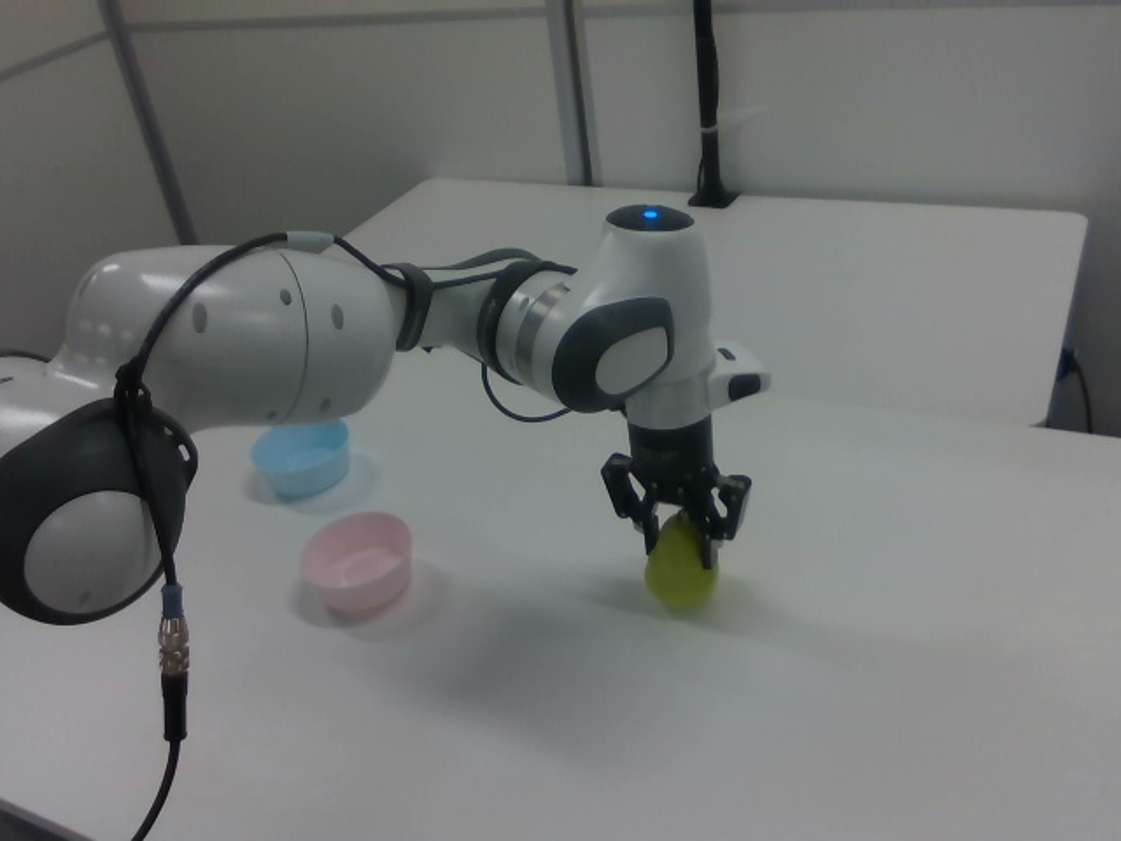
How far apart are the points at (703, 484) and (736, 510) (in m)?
0.037
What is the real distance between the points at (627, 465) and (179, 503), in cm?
49.7
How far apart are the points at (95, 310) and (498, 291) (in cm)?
33.1
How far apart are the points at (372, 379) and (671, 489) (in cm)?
38.6
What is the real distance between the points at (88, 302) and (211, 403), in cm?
8.4
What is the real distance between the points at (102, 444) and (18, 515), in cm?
5.1
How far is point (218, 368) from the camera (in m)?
0.593
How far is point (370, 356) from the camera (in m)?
0.651
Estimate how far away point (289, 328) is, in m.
0.613
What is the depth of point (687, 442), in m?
0.909
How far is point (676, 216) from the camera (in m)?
0.818
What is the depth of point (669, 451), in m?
0.911
